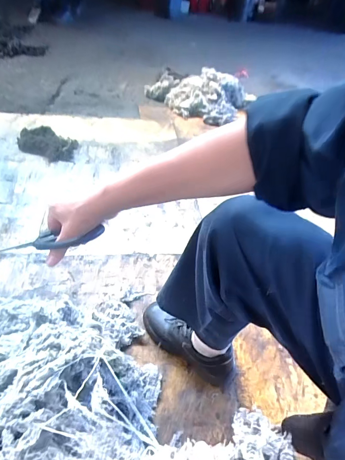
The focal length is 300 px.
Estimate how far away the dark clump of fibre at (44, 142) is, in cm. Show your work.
Edges: (19, 134), (73, 154)
Actual span ≈ 26.2 cm
Span in pixels = √((73 − 19)² + (154 − 134)²) = 58 px
Distance = focal length × actual span / span in pixels = 300 × 26.2 / 58 = 135.5 cm
